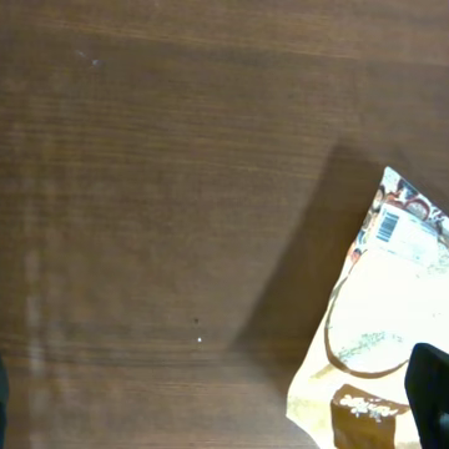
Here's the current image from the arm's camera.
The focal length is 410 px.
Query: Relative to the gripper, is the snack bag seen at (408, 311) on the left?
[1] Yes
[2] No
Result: [2] No
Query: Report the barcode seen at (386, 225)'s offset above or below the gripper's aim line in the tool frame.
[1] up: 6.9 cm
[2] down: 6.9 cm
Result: [2] down: 6.9 cm
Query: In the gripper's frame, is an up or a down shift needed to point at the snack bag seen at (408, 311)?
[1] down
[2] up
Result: [1] down
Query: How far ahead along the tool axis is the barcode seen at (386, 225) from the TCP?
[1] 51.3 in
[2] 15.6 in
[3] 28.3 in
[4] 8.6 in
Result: [4] 8.6 in
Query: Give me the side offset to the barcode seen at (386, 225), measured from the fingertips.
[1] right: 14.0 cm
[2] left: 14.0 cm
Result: [1] right: 14.0 cm
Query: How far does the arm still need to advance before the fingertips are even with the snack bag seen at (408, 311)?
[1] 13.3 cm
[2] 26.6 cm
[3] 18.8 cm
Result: [3] 18.8 cm
